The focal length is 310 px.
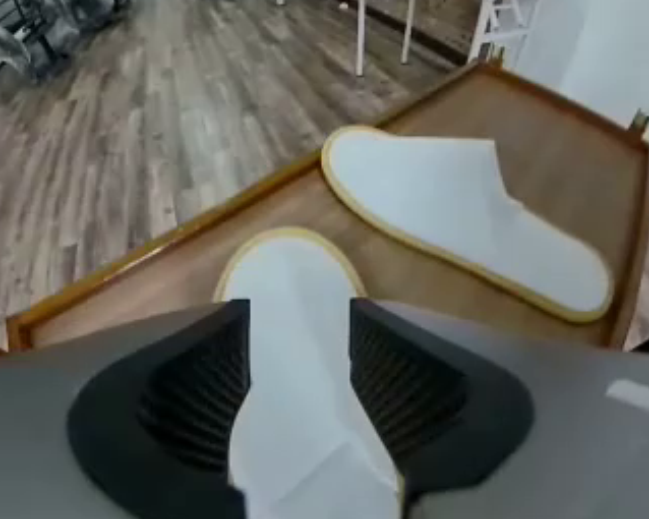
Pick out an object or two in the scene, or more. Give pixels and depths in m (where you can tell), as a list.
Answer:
- slipper (300,460)
- rack (578,155): 0.287 m

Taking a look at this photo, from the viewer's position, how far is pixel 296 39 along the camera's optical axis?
180.6 cm

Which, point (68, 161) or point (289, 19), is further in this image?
point (289, 19)

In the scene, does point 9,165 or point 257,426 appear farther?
point 9,165

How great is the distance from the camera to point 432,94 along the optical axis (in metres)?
0.33

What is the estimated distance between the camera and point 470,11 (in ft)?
4.28

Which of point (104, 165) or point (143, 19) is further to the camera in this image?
point (143, 19)

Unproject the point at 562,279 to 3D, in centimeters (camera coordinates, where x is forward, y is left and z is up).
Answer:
(21.3, -17.8, -2.6)

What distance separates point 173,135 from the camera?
1264 millimetres

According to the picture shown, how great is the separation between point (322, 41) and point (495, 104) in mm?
1984

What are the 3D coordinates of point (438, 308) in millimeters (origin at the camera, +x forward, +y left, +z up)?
(216, -78, -36)

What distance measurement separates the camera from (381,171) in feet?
0.81

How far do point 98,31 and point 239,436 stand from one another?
3765 mm

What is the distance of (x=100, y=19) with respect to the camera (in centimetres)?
197.4

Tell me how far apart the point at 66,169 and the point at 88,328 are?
1.47m

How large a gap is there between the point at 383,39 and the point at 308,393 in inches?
92.53

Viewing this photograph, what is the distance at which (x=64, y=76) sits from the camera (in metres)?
1.60

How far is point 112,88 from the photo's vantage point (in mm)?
1487
